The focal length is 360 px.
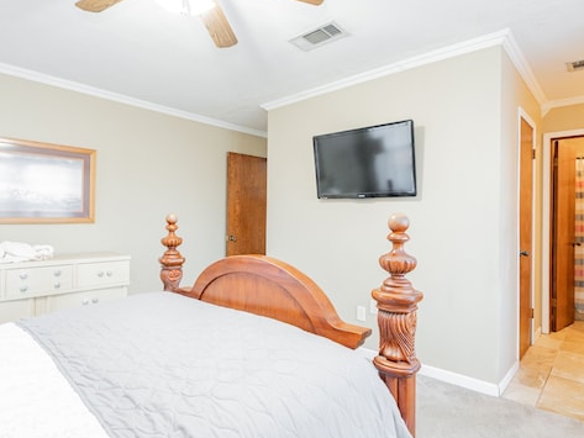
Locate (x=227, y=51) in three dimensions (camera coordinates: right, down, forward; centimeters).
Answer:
(-47, -124, 264)

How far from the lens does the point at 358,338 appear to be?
1.22 metres

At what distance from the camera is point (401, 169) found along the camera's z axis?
8.89ft

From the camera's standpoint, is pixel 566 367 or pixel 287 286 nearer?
pixel 287 286

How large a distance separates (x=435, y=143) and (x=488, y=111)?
1.30 feet

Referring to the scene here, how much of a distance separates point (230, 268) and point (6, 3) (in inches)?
80.8

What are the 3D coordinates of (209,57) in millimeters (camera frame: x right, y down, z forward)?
(-631, -1237, 2737)

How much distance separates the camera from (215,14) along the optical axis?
1.74 metres

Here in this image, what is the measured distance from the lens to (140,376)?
985mm

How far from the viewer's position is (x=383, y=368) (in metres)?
1.15

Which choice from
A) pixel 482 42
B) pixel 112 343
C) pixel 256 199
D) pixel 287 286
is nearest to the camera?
pixel 112 343

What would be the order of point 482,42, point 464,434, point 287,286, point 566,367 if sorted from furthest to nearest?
point 566,367 → point 482,42 → point 464,434 → point 287,286

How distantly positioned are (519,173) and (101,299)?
3.61m

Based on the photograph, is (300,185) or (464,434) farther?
(300,185)

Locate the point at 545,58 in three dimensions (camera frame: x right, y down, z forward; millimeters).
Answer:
(1898, -1205, 2649)

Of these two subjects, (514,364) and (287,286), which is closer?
(287,286)

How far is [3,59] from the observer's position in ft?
9.30

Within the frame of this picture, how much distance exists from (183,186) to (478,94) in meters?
3.10

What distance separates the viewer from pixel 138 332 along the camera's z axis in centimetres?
131

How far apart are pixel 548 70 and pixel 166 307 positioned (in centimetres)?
334

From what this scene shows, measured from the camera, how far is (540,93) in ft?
10.9

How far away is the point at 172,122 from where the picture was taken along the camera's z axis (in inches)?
160

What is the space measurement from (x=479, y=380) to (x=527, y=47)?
7.69ft
